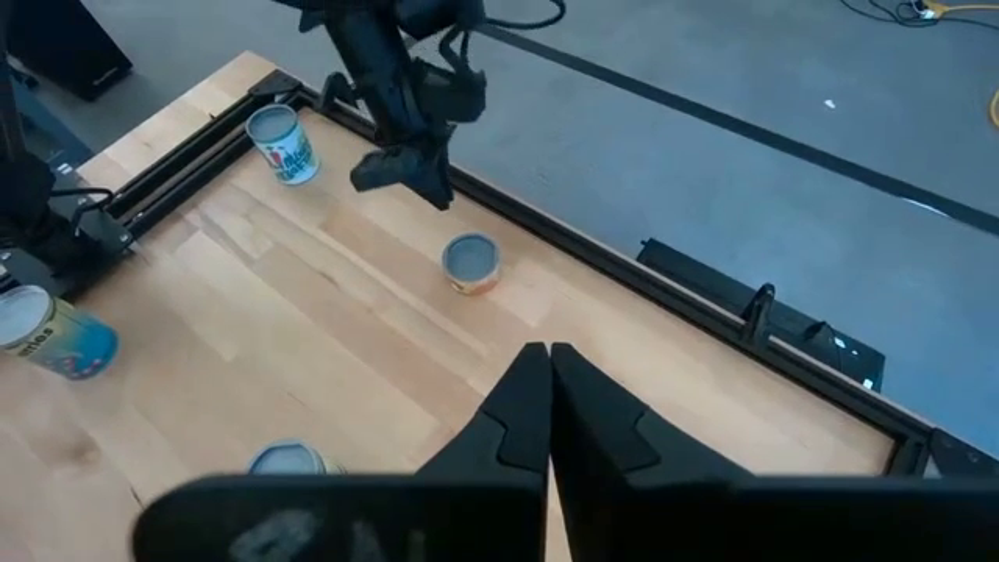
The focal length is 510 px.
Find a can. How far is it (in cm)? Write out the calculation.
Pixel: (53, 334)
Edges: (40, 365), (66, 303)
Span in the image = sqrt((66 - 40)^2 + (365 - 303)^2) = 67 px
Real span: about 6.8 cm
Depth = focal length * real span / span in the image = 510 * 6.8 / 67 = 51.8 cm
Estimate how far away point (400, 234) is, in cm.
63.8
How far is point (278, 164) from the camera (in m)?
0.660
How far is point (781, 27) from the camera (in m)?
2.048
